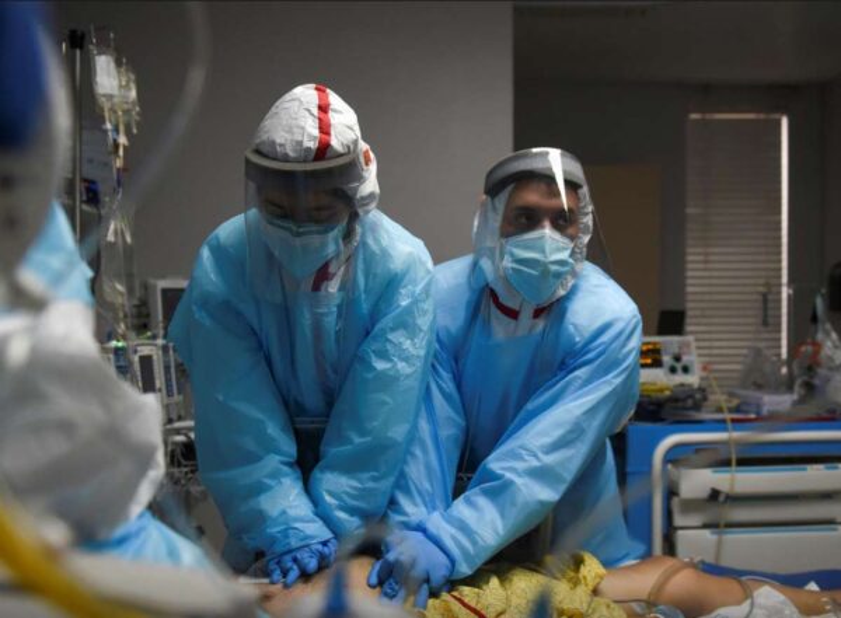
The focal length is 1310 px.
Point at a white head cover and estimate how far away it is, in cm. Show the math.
Position in the image: (495, 210)
Edge pixels: (494, 287), (557, 149)
Size in pixels = sqrt((557 - 494)^2 + (287 - 149)^2) = 152 px
Actual size: about 33.1 cm
Depth = focal length * actual size / size in pixels = 1310 * 33.1 / 152 = 285.3 cm
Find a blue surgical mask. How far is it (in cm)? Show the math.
Position in the image: (303, 244)
Edge pixels: (265, 240), (341, 245)
Size in pixels = sqrt((341 - 265)^2 + (245 - 240)^2) = 76 px
Actual size: about 14.8 cm
Depth = focal length * actual size / size in pixels = 1310 * 14.8 / 76 = 255.1 cm
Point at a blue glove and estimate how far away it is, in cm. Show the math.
Position in the image: (411, 568)
Edge pixels: (369, 573), (452, 566)
Size in pixels = sqrt((452 - 369)^2 + (573 - 566)^2) = 83 px
Actual size: about 15.5 cm
Depth = focal length * actual size / size in pixels = 1310 * 15.5 / 83 = 244.6 cm
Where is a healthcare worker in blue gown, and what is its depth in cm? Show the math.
Position in the image: (304, 341)
Edge pixels: (288, 585), (321, 88)
Size in pixels = sqrt((321 - 288)^2 + (585 - 88)^2) = 498 px
Actual size: about 98.6 cm
Depth = focal length * actual size / size in pixels = 1310 * 98.6 / 498 = 259.4 cm
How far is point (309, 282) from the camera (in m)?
2.620
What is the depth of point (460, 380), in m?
2.837
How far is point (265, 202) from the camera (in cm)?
256.2
